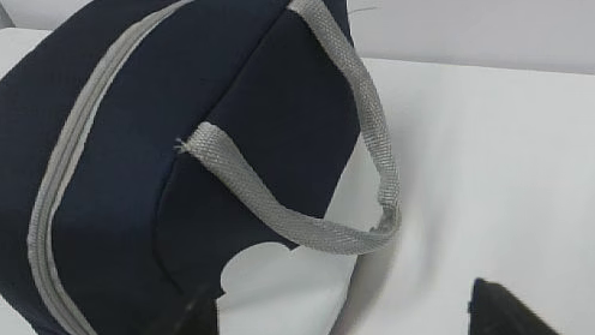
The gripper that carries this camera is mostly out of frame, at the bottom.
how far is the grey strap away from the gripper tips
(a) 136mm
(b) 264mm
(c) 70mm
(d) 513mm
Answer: (a)
